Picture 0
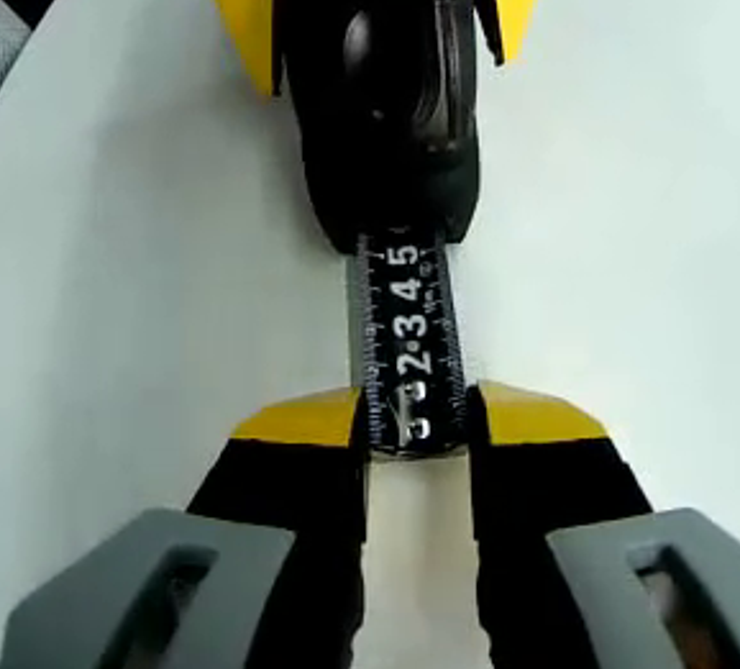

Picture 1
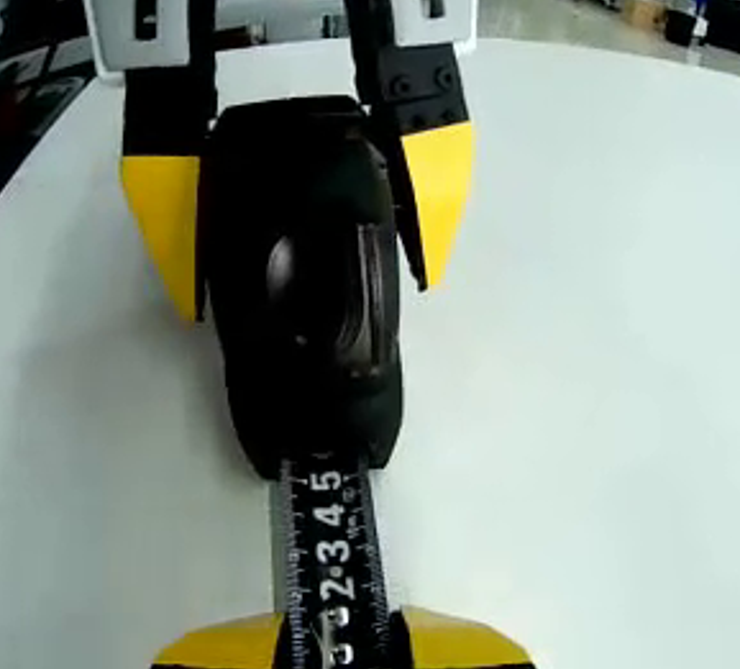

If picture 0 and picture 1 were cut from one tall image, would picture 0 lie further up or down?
down

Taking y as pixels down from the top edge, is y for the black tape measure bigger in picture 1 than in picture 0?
yes

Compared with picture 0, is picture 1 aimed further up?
yes

